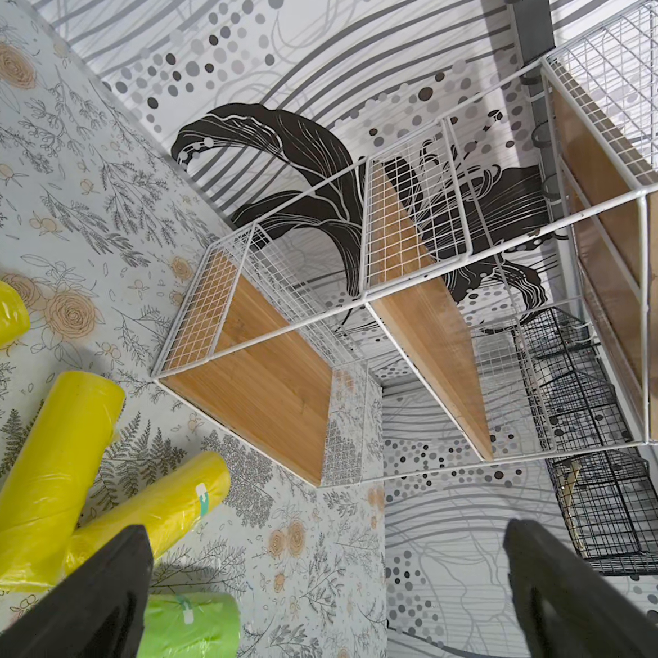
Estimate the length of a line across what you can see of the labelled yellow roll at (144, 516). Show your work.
Physical span: about 4.8 cm
Endpoints: (132, 496), (166, 550)
Apparent span = sqrt((166 - 132)^2 + (550 - 496)^2) = 64 px
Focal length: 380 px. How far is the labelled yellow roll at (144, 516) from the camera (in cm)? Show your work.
Distance = focal length * physical span / apparent span = 380 * 4.8 / 64 = 28.5 cm
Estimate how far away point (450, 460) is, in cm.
78.0
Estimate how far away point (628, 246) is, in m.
0.253
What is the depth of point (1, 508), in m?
0.236
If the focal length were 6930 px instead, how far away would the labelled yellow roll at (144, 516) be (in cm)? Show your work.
Distance = focal length * physical span / apparent span = 6930 * 4.8 / 64 = 519.8 cm
